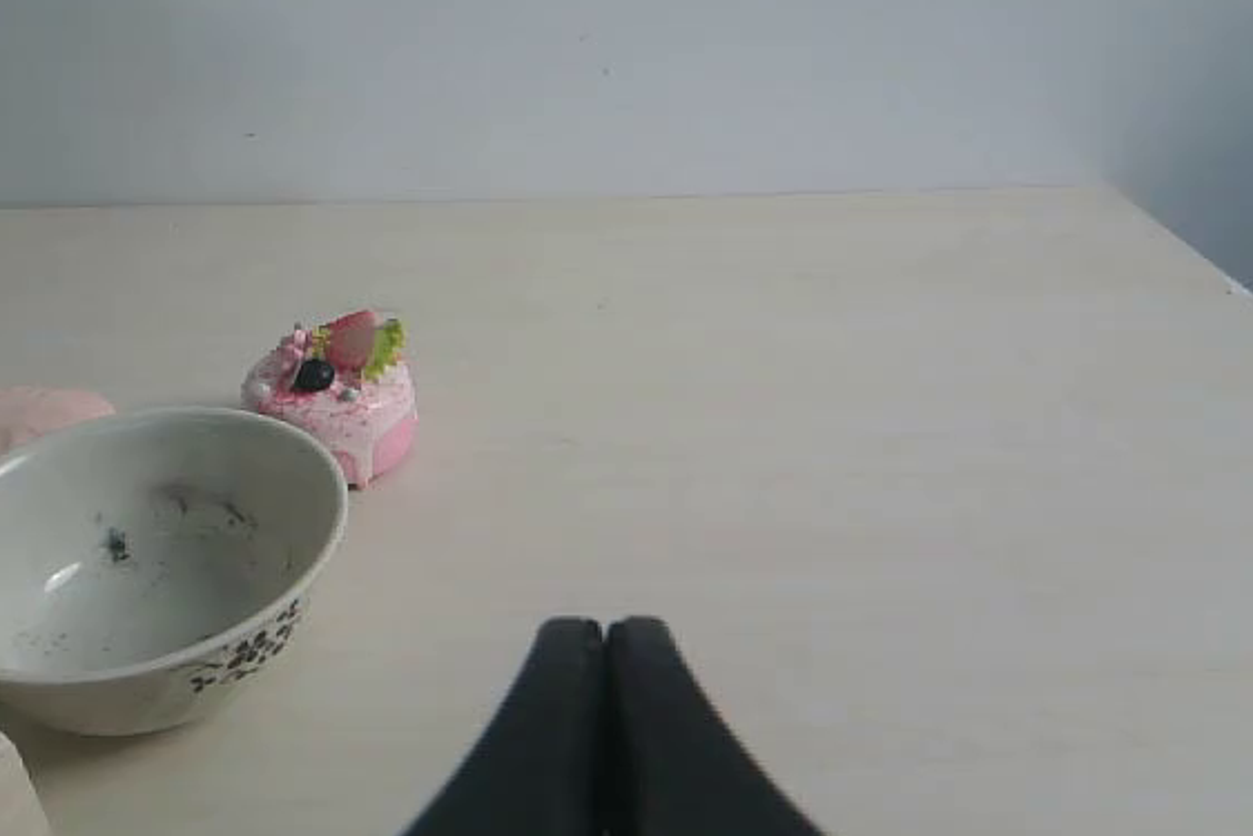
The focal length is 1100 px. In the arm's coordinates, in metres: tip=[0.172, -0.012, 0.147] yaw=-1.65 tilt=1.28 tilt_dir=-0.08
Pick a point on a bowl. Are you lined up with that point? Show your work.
Bowl: at (119, 558)
Where the gripper would land if lowered straight down: below the image
Offset right in the image ≈ -0.156 m
Offset up in the image ≈ 0.189 m
Image right, in the arm's axes = (cos(yaw), sin(yaw)) = (cos(-1.65), sin(-1.65)) = (-0.079, -0.997)
Image up, in the arm's axes = (-sin(yaw), cos(yaw)) = (0.997, -0.079)
Move = offset right × image right + offset up × image up = -0.156 × (-0.079, -0.997) + 0.189 × (0.997, -0.079) = (0.201, 0.141) m
New position = tip + move = (0.172, -0.012) + (0.201, 0.141) = (0.373, 0.129) m
Length of the move = √(0.201² + 0.141²) = 0.246 m
Lined up (within 0.02 m)? 0.246 ≥ 0.02, so no
